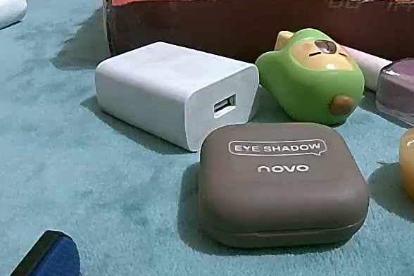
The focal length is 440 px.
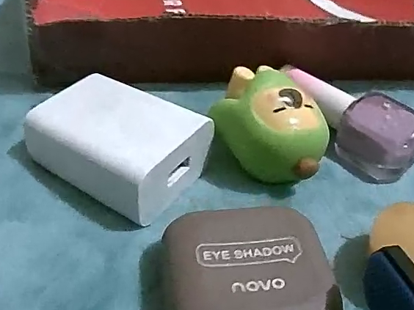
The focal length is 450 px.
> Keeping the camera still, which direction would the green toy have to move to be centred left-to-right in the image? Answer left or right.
left
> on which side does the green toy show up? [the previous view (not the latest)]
right
